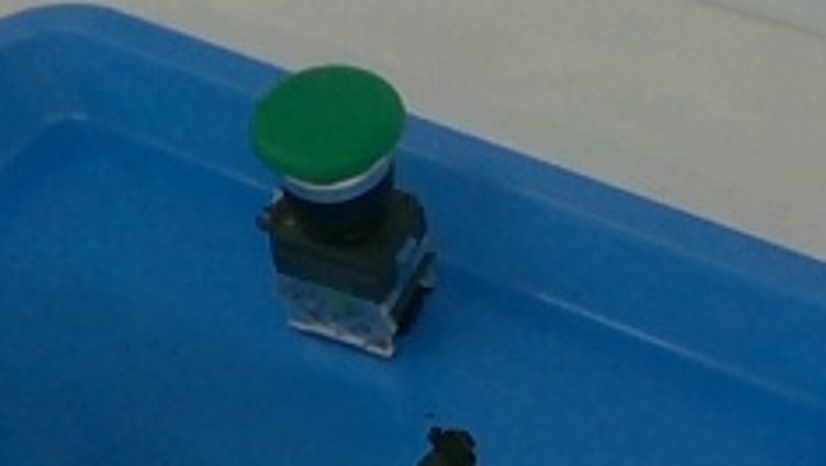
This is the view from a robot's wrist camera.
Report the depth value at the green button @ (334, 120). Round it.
0.34 m

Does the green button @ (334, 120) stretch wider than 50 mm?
No

